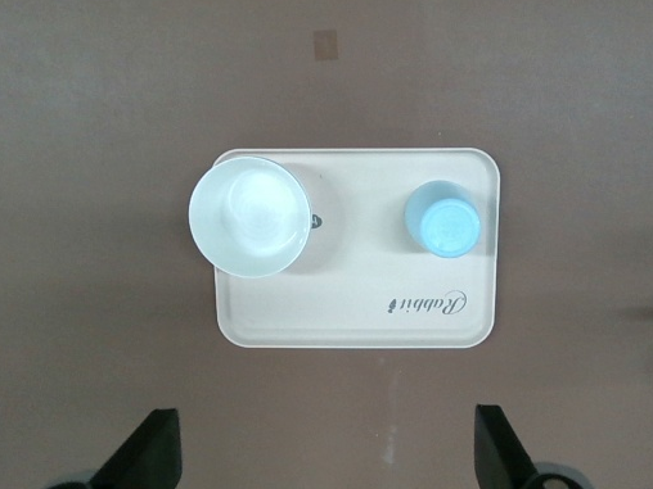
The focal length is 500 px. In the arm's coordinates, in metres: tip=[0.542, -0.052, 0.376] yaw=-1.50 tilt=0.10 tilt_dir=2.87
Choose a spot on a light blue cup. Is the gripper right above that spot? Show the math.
Light blue cup: at (441, 214)
Spot straight below the gripper: (363, 220)
Gap right in the picture ≈ 0.072 m
Gap up in the picture ≈ 0.018 m
Picture right, in the arm's axes = (cos(yaw), sin(yaw)) = (cos(-1.50), sin(-1.50)) = (0.071, -0.997)
Picture up, in the arm's axes = (-sin(yaw), cos(yaw)) = (0.997, 0.071)
Move = gap right × picture right + gap up × picture up = 0.072 × (0.071, -0.997) + 0.018 × (0.997, 0.071) = (0.023, -0.071) m
Target = tip + move = (0.542, -0.052) + (0.023, -0.071) = (0.565, -0.123) m
Length of the move = √(0.023² + (-0.071)²) = 0.075 m
Lined up (within 0.02 m)? 0.075 ≥ 0.02, so no
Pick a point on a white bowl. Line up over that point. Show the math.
White bowl: at (250, 209)
Spot straight below the gripper: (363, 220)
Gap right in the picture ≈ -0.119 m
Gap up in the picture ≈ 0.016 m
Picture right, in the arm's axes = (cos(yaw), sin(yaw)) = (cos(-1.50), sin(-1.50)) = (0.071, -0.997)
Picture up, in the arm's axes = (-sin(yaw), cos(yaw)) = (0.997, 0.071)
Move = gap right × picture right + gap up × picture up = -0.119 × (0.071, -0.997) + 0.016 × (0.997, 0.071) = (0.008, 0.120) m
Target = tip + move = (0.542, -0.052) + (0.008, 0.120) = (0.550, 0.068) m
Length of the move = √(0.008² + 0.120²) = 0.120 m
Lined up already (within 0.02 m)? 0.120 ≥ 0.02, so no
